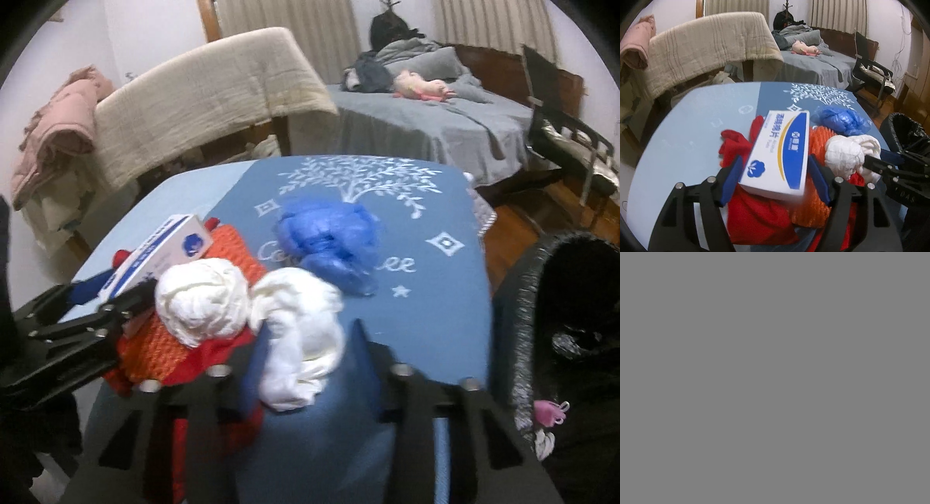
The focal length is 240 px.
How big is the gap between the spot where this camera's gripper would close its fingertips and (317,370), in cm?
2.4

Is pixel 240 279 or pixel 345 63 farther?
pixel 345 63

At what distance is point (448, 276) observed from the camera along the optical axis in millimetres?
155

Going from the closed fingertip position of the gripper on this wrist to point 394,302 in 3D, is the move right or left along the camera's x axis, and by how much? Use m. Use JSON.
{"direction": "right", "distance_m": 0.056}

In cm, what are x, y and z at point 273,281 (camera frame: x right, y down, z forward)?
(-1.8, 0.9, 11.9)

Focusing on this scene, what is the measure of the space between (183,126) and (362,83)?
1.27 metres

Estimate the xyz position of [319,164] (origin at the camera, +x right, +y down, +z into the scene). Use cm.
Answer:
(1.3, -13.7, 31.0)

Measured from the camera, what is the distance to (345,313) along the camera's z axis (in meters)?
0.15

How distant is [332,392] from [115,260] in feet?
0.71

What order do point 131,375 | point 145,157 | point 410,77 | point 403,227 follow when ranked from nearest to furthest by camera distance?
1. point 131,375
2. point 403,227
3. point 145,157
4. point 410,77

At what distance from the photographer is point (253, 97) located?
493mm

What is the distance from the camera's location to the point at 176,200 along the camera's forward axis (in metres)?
0.34

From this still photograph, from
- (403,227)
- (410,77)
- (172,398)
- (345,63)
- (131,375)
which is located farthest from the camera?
(345,63)

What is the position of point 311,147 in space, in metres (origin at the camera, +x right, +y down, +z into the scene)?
(0.004, -0.322, 0.606)

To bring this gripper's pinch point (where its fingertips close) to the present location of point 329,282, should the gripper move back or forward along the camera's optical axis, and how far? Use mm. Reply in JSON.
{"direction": "forward", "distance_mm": 32}

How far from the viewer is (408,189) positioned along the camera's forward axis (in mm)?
241

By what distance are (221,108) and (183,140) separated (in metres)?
0.13

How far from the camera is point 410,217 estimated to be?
0.21 m

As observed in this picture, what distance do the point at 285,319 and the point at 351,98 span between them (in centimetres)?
126.4

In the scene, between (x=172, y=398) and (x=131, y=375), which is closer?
(x=172, y=398)

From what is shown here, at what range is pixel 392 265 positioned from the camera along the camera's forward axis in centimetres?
17.3

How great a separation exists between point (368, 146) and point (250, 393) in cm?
102.7

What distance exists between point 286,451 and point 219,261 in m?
0.12

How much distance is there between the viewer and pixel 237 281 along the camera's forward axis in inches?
5.05

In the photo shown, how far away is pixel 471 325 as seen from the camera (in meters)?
0.13

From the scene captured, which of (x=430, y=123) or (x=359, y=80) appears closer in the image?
(x=430, y=123)

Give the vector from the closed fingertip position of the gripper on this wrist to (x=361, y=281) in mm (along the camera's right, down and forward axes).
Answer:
(32, -25, 23)
